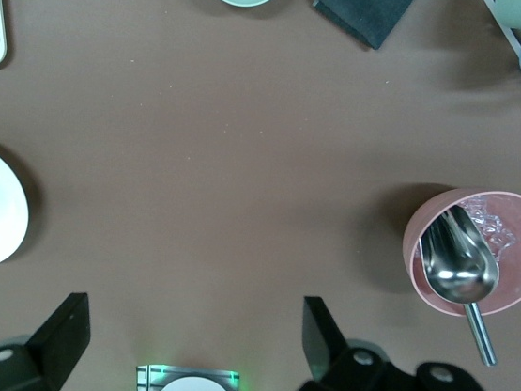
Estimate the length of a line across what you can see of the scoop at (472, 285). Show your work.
True size ≈ 8.4 cm
Opposite edges: (448, 301), (498, 270)
Size in the image = √((498 − 448)² + (301 − 270)²) = 59 px
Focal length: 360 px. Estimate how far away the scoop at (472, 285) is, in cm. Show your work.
Depth = focal length × true size / size in the image = 360 × 8.4 / 59 = 51.3 cm
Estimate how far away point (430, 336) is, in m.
0.661
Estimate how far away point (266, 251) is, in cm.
61.6
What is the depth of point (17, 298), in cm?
65.2
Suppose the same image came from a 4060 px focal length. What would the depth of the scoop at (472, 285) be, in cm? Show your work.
Depth = focal length × true size / size in the image = 4060 × 8.4 / 59 = 578.0 cm
